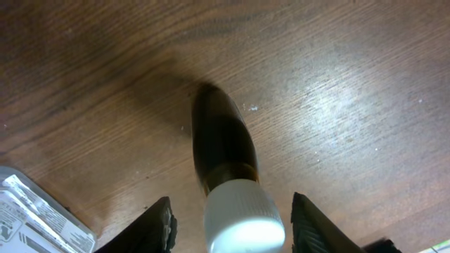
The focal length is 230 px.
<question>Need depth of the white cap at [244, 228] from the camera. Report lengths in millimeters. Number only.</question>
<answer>76</answer>
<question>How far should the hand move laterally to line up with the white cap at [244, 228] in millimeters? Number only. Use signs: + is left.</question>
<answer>-7</answer>
